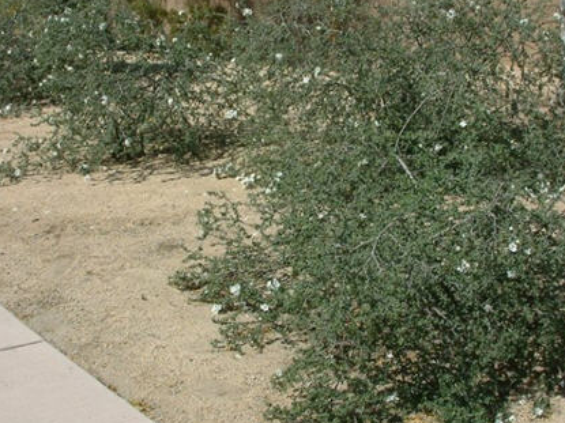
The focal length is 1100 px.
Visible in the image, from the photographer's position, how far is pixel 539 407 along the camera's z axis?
5045 millimetres

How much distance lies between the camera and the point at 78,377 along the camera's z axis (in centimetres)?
548

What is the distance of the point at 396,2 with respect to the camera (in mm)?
8618

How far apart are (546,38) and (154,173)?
3541 millimetres

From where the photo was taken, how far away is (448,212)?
5372 millimetres

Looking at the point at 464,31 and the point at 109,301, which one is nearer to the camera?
the point at 109,301

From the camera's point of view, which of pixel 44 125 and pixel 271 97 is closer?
pixel 271 97

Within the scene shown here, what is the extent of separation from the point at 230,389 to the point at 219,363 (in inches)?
12.6

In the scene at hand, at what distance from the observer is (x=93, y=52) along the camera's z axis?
1008 cm

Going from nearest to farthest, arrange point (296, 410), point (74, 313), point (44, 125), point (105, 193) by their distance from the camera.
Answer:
point (296, 410) → point (74, 313) → point (105, 193) → point (44, 125)

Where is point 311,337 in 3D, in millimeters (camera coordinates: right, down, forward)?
(142, 629, 5483)

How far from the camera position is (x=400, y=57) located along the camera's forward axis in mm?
7705

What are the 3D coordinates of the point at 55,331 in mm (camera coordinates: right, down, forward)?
(-1275, 672, 6191)

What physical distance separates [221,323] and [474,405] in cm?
152

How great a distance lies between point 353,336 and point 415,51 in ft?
11.4

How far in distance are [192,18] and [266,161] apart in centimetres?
577

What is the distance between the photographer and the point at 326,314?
502 cm

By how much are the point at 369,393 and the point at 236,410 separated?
26.4 inches

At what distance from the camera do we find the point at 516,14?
317 inches

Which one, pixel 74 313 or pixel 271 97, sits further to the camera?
pixel 271 97

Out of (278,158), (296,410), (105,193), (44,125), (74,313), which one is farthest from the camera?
(44,125)

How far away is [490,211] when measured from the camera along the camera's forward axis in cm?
529

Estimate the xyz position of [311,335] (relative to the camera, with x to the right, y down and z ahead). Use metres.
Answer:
(0.14, 0.61, 5.45)
